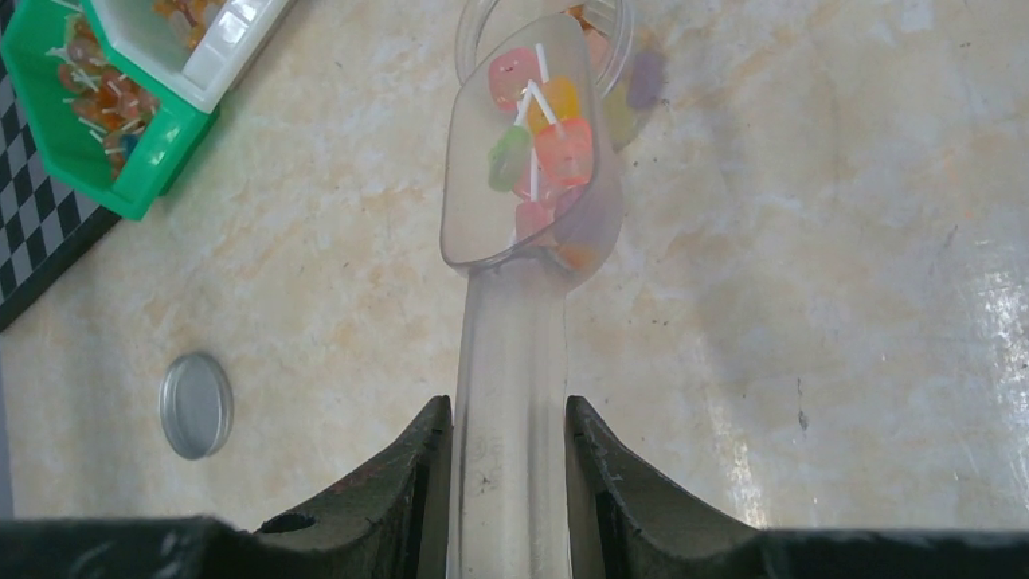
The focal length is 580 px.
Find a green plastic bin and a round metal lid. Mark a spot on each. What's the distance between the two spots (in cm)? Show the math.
Green plastic bin: pixel (70, 151), depth ≈ 45.6 cm
Round metal lid: pixel (198, 403), depth ≈ 47.3 cm
Offset in the image plane ≈ 22.3 cm
Depth offset = 47.3 - 45.6 = 1.7 cm
Distance = √(offset in the image plane² + depth offset²) = √(22.3² + 1.7²) = 22.4 cm
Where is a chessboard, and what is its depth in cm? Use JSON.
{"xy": [31, 225], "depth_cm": 57.8}
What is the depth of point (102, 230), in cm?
53.5
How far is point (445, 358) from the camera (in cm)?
35.4
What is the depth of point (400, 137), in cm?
37.1
